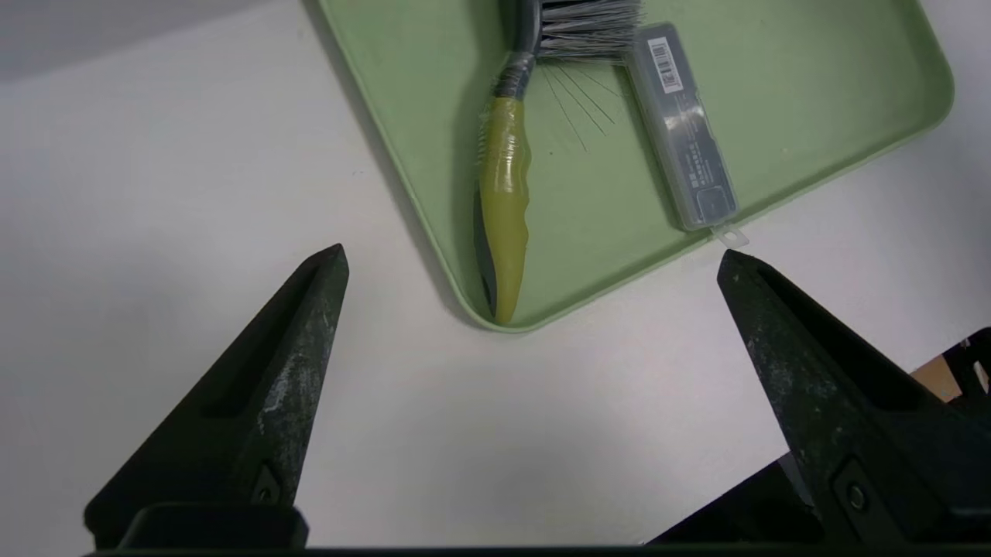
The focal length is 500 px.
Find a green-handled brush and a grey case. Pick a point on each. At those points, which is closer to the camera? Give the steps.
Green-handled brush: at (504, 175), depth ≈ 25.7 cm
Grey case: at (681, 128), depth ≈ 29.5 cm
Depths: 25.7 < 29.5
Closer: green-handled brush
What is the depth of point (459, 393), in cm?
27.4
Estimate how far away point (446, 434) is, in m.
0.271
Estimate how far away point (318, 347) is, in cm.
10.2
